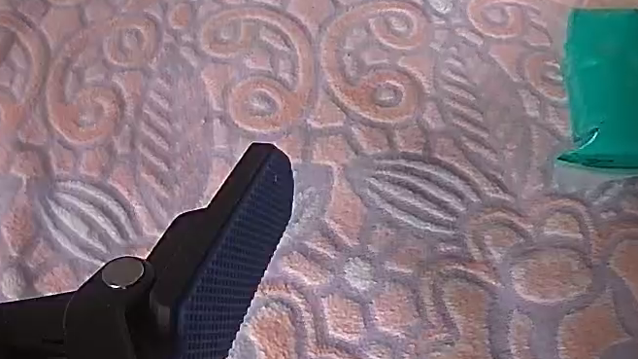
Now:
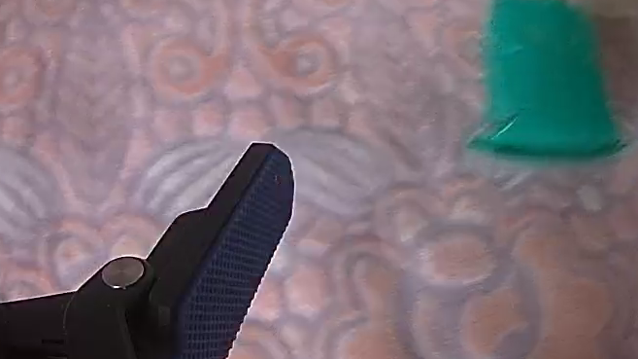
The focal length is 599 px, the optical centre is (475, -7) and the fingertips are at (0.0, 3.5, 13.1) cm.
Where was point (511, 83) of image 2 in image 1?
[590, 95]
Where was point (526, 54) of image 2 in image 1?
[603, 68]
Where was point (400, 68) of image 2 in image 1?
[482, 98]
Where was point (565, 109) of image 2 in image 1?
out of view
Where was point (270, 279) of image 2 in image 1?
[351, 300]
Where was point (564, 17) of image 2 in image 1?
out of view
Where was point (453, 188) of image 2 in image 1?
[542, 207]
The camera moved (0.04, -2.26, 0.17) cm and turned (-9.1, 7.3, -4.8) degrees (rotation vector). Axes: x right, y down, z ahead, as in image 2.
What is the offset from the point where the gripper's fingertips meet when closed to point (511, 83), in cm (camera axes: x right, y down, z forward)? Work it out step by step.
Same point in image 1: (590, 95)
Lens distortion: small
With the camera's turn undone = (590, 95) rotated by (9.1, -7.3, 4.8) degrees = (506, 4)
Disparity in y = 4 - 83 = -79 px
Pixels from centre = 4 - (-7) = 11 px
Depth = (focal length × move down - pixels from centre × move ahead) / disparity = (599 × (-2.26) - 11 × 0.17) / (-79) = (-1353.74 - 1.87) / (-79) = -1355.61 / (-79) = 17.2 cm
Right of the camera = (x - centre x) × depth / focal length = (511 - 475) × 17.2 / 599 = 1.0 cm
Down from the camera = (y - centre y) × depth / focal length = (83 - (-7)) × 17.2 / 599 = 2.6 cm
Offset = (right, down, depth) - fingertips = (1.0, 2.6, 17.2) - (0.0, 3.5, 13.1) = (1.0, -0.9, 4.1) cm
Between the fingers? no
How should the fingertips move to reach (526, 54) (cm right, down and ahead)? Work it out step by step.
Same point in image 1: (603, 68)
Lens distortion: small
With the camera's turn undone = (603, 68) rotated by (9.1, -7.3, 4.8) degrees = (522, -21)
Disparity in y = -21 - 54 = -75 px
Pixels from centre = -21 - (-7) = -14 px
Depth = (focal length × move down - pixels from centre × move ahead) / disparity = (599 × (-2.26) - (-14) × 0.17) / (-75) = (-1353.74 - (-2.38)) / (-75) = -1351.36 / (-75) = 18.0 cm
Right of the camera = (x - centre x) × depth / focal length = (526 - 475) × 18.0 / 599 = 1.5 cm
Down from the camera = (y - centre y) × depth / focal length = (54 - (-7)) × 18.0 / 599 = 1.8 cm
Offset = (right, down, depth) - fingertips = (1.5, 1.8, 18.0) - (0.0, 3.5, 13.1) = (1.5, -1.7, 4.9) cm
Between the fingers? no
